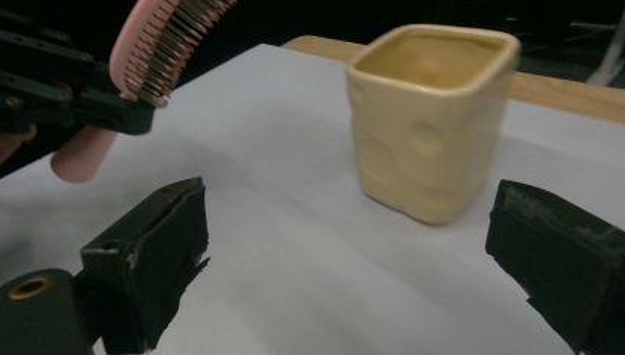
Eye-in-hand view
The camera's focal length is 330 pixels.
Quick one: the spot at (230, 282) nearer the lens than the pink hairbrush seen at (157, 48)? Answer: no
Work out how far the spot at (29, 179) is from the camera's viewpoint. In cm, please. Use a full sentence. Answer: The range from the camera to the spot at (29, 179) is 39.2 cm.
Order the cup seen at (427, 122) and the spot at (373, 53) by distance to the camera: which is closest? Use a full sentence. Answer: The nearer to the camera, of the cup seen at (427, 122) and the spot at (373, 53), is the cup seen at (427, 122).
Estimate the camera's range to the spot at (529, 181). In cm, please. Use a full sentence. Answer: The spot at (529, 181) is at a depth of 24.9 cm.
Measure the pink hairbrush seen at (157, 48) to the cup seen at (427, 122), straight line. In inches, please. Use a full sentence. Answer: As the crow flies, the pink hairbrush seen at (157, 48) to the cup seen at (427, 122) is 6.0 in.
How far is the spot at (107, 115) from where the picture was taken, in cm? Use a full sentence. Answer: The estimated depth of the spot at (107, 115) from the camera is 19.6 cm.
